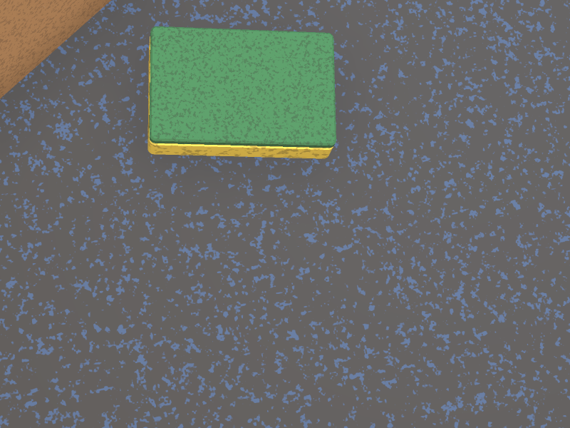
The photo places the sponge at pixel (x=241, y=93) at a depth of 75.2 centimetres.
The distance between the lens and the spot at pixel (x=89, y=110) is 76.6 centimetres.
From the look of it, the spot at pixel (x=463, y=275) is 76.9 centimetres from the camera.
The photo places the spot at pixel (x=21, y=44) at a depth of 72.3 centimetres.
The distance from the camera to the spot at pixel (x=327, y=215) is 76.8 centimetres.
The vector from the spot at pixel (x=187, y=46) to the sponge at pixel (x=241, y=93) has a length of 3.8 centimetres.
